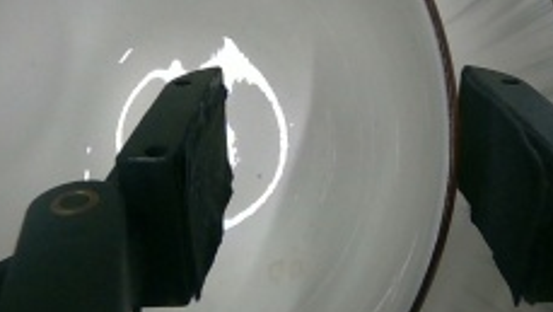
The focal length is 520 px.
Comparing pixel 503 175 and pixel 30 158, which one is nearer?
pixel 503 175

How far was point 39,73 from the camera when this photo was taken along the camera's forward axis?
155 millimetres

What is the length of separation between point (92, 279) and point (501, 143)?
0.219ft

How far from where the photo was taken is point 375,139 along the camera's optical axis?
12.2 cm

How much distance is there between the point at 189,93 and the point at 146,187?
0.023 meters

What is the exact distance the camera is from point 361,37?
0.424ft

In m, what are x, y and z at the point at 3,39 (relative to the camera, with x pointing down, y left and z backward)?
(-0.032, 0.075, -0.147)

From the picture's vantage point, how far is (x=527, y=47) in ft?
0.435

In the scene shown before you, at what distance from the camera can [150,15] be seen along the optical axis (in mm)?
144

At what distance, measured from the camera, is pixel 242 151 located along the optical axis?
0.143 metres

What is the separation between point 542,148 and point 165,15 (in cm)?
10.4

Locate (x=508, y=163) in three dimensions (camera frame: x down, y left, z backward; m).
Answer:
(0.001, -0.039, -0.085)

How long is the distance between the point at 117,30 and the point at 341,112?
0.226 ft

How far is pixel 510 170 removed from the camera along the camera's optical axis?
0.277ft

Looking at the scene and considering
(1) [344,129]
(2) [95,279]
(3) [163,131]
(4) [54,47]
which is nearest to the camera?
(2) [95,279]

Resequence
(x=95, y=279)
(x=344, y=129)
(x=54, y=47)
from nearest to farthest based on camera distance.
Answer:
(x=95, y=279) → (x=344, y=129) → (x=54, y=47)

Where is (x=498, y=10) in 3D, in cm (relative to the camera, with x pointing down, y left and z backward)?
(-3.9, -5.9, -13.4)

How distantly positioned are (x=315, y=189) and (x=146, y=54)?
62mm

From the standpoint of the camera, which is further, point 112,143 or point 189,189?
point 112,143

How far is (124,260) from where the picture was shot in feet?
0.209

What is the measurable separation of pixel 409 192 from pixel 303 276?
4.0 cm

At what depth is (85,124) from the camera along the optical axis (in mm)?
163

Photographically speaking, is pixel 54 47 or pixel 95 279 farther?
pixel 54 47
